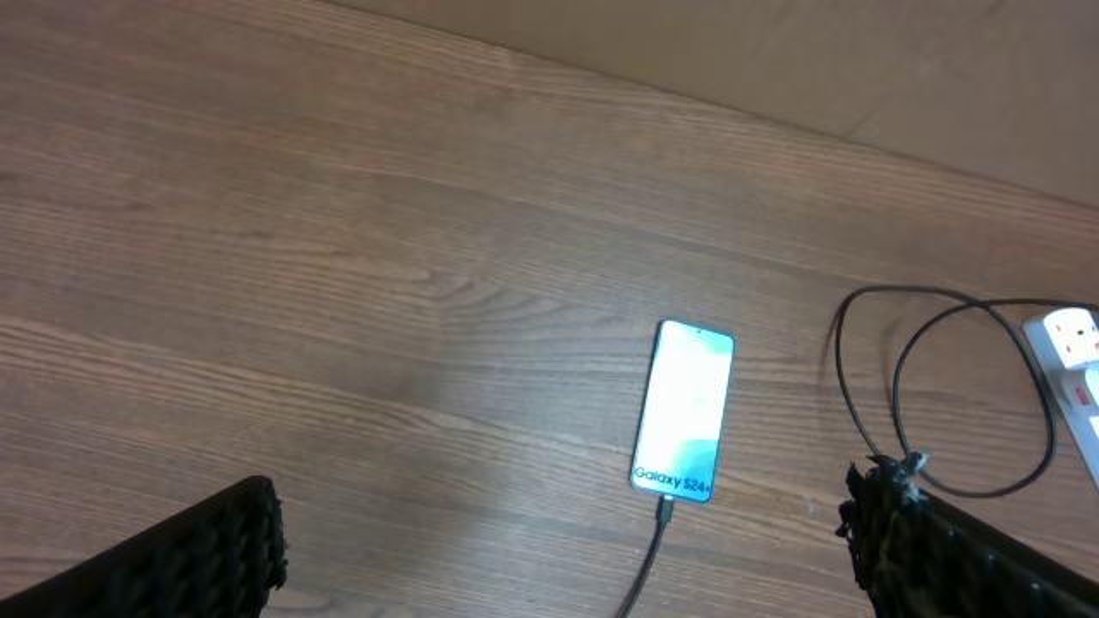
(1) With y measured downward from the top of the image, whose center has the higher y number, the white adapter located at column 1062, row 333 or the phone?
Solution: the phone
(2) From the camera's view, which of the two is not the leftmost: the phone or the white adapter?
Solution: the white adapter
(3) When pixel columns are numbered from the left, which object has the smaller column index, the white adapter or the phone?
Solution: the phone
